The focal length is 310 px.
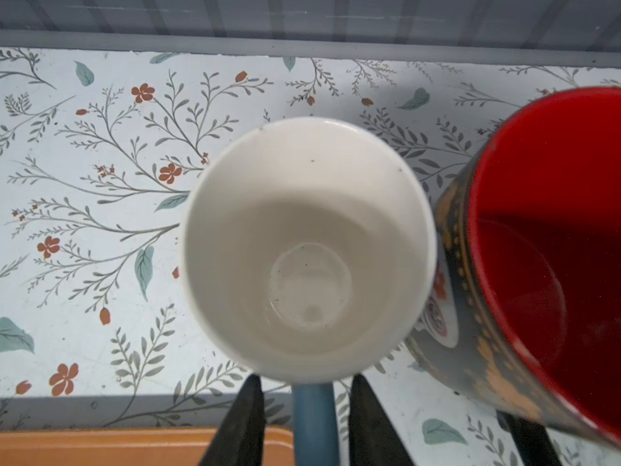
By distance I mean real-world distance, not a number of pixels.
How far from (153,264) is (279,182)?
121 millimetres

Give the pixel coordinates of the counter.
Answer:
(19, 229)

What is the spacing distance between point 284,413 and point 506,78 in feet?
0.898

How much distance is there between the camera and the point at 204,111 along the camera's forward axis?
23.8 cm

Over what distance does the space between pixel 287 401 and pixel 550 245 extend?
172 millimetres

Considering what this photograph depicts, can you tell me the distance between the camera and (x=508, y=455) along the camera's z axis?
173mm

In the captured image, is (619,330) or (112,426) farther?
(112,426)

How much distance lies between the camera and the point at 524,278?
189 millimetres

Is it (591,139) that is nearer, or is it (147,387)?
(591,139)

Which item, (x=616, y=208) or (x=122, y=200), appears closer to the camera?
(x=616, y=208)

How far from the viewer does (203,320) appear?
94mm

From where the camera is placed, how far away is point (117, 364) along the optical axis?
188mm

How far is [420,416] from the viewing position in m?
0.178

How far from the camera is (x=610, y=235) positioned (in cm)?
14.6

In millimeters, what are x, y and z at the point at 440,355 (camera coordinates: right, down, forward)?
(55, 48, 137)

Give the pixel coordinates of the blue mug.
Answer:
(307, 250)

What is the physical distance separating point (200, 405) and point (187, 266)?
117mm

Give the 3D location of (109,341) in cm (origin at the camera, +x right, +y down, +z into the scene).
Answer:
(-12.1, 6.0, 19.2)

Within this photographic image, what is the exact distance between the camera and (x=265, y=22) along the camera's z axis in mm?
272

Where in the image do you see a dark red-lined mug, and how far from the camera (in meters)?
[601, 278], 0.159 meters
